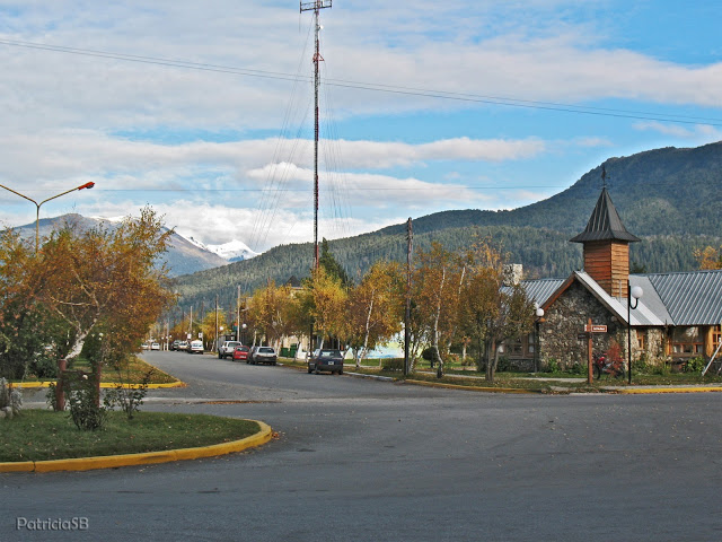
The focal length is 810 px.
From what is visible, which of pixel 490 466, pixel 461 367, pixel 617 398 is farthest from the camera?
pixel 461 367

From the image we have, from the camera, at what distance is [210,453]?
13219mm

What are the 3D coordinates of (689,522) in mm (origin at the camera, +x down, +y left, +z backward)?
(2597, -3402, -8336)

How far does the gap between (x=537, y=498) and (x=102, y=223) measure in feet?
104

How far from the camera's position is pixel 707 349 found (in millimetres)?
43625

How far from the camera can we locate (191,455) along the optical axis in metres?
12.9

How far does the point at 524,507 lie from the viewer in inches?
357

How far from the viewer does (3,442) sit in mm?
12383

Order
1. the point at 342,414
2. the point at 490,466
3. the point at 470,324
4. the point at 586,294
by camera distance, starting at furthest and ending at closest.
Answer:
the point at 586,294 → the point at 470,324 → the point at 342,414 → the point at 490,466

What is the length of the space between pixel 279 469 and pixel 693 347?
37.9 m

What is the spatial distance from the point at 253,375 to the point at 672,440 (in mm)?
33147

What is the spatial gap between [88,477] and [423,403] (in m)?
14.9

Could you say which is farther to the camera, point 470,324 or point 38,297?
point 470,324

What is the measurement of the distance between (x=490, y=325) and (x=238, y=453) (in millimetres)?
23773

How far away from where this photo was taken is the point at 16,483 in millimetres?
10477

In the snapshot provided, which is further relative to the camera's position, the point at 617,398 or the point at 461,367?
the point at 461,367

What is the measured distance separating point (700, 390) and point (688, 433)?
17.2 m

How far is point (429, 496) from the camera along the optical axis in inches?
384

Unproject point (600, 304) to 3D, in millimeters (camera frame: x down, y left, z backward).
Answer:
(1856, -13370, -44938)

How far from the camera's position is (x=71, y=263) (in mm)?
31984

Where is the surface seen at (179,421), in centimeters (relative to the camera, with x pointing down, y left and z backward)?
(300, 361, -1606)

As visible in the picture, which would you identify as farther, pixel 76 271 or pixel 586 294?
pixel 586 294

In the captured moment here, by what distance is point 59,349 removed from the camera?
32656 mm
